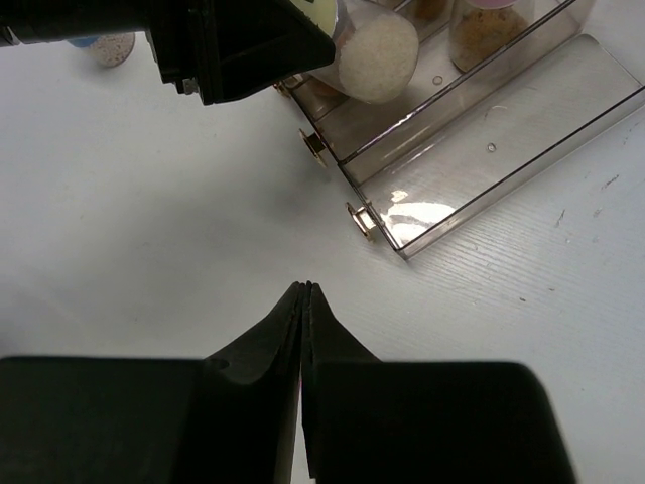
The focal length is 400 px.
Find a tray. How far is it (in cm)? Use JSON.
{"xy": [426, 158], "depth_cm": 34.0}
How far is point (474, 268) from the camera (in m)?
0.316
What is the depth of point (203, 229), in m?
0.399
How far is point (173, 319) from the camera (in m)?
0.395
